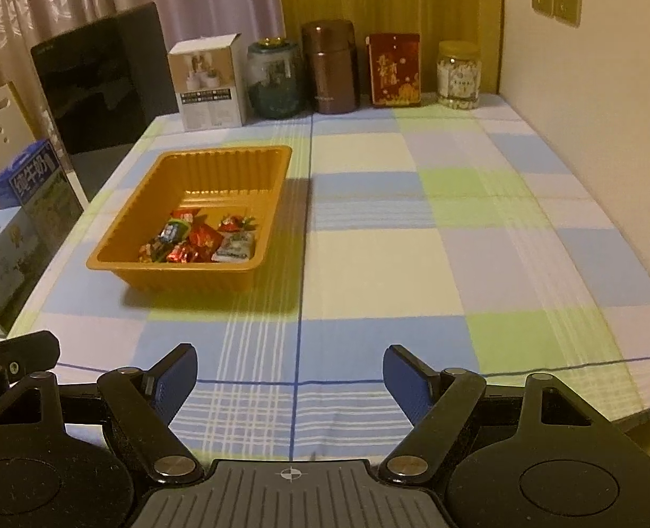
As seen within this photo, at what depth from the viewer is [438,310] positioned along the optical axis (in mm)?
407

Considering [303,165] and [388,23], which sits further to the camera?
[388,23]

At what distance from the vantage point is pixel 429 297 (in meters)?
0.420

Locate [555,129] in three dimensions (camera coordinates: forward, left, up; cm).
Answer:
(63.3, -44.5, 25.1)

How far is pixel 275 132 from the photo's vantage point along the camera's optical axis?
755mm

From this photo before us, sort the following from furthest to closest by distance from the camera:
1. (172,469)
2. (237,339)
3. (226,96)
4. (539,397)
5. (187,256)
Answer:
(226,96), (187,256), (237,339), (539,397), (172,469)

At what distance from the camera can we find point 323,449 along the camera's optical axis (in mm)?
306

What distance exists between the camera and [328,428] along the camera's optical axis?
32.1 centimetres

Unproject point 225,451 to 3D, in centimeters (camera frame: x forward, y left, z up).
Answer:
(30.7, 8.3, -16.3)

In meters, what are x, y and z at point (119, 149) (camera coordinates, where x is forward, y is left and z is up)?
(1.011, 0.595, 0.334)

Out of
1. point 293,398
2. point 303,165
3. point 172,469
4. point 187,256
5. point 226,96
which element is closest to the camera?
point 172,469

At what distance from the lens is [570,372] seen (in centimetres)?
33.0

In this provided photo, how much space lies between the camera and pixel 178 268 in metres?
0.383

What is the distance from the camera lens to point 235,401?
344 mm

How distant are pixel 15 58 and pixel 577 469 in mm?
2367

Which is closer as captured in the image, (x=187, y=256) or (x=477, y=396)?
(x=477, y=396)

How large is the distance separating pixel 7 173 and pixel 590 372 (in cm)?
121.2

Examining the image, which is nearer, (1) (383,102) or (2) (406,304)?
(2) (406,304)

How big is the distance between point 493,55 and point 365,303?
0.747 m

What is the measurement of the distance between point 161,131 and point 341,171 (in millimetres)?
460

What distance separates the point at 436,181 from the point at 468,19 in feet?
1.570

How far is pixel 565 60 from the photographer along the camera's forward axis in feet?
1.762

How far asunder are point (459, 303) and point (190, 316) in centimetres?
29.5
